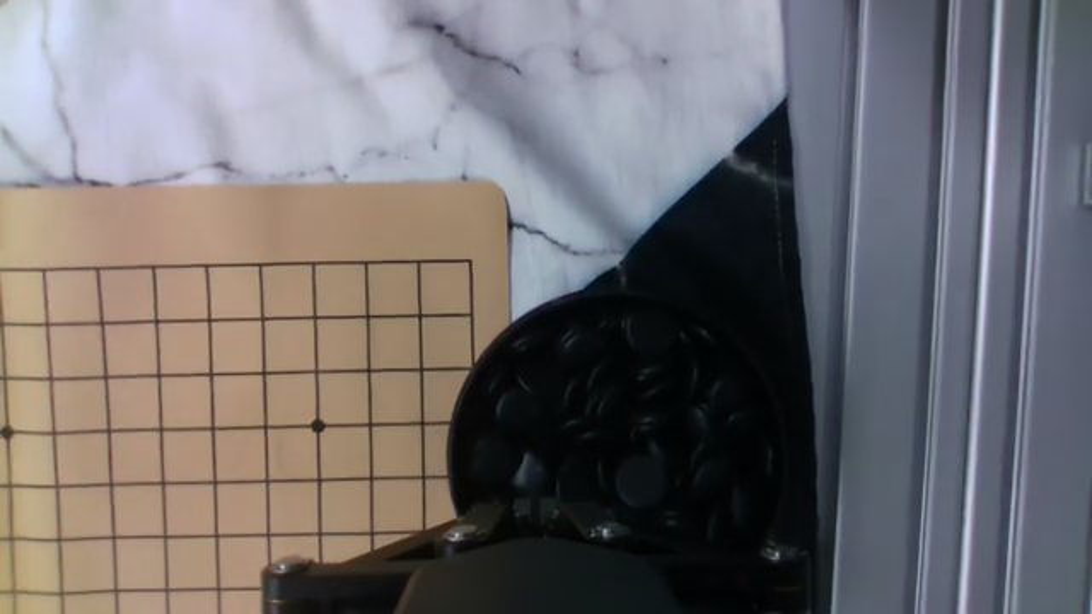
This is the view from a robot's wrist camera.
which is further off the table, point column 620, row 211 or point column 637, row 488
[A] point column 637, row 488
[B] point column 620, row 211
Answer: A
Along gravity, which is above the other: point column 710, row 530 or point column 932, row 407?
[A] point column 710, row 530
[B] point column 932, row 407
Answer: A
